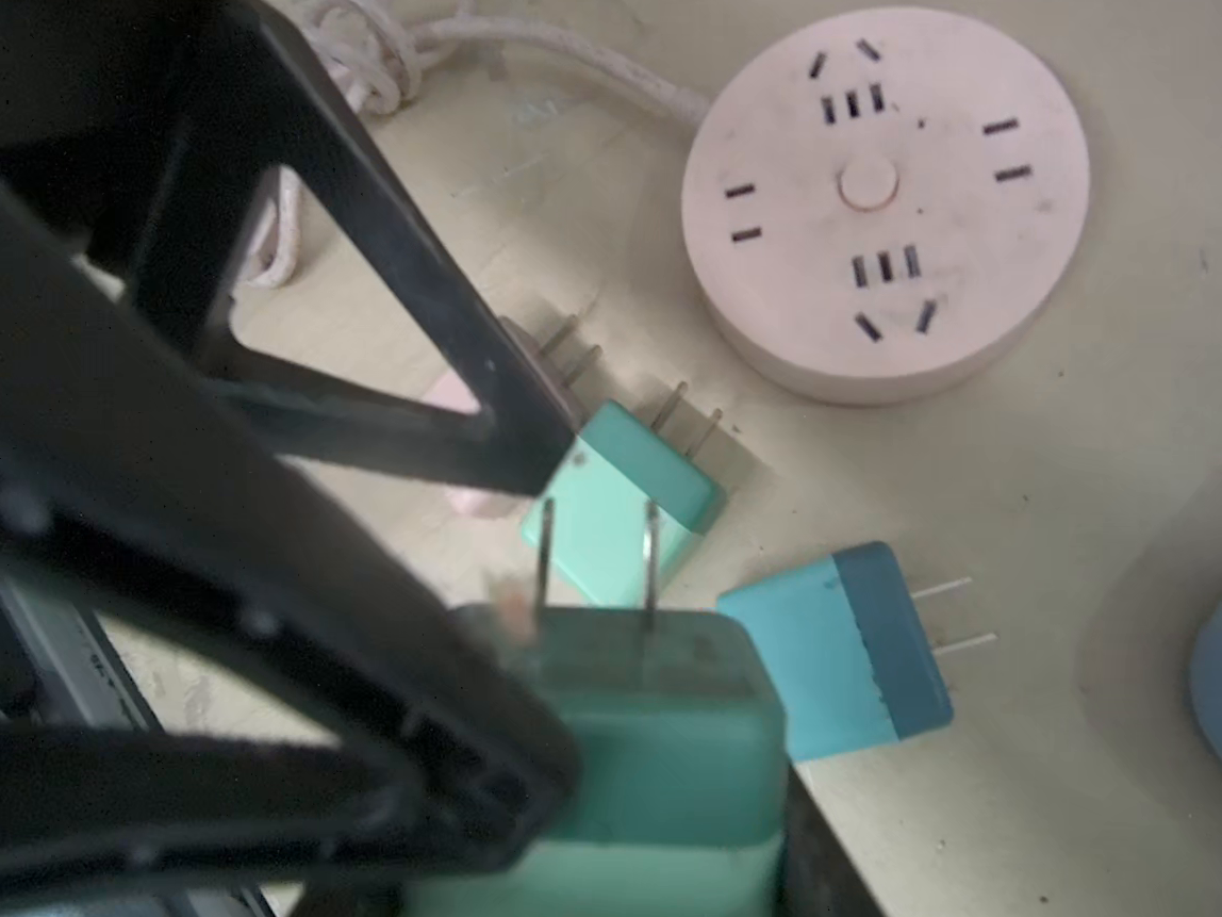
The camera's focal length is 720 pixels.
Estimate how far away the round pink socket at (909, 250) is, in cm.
19.1
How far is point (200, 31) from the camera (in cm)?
10.0
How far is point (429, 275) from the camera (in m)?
0.109
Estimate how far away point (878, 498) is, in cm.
20.0
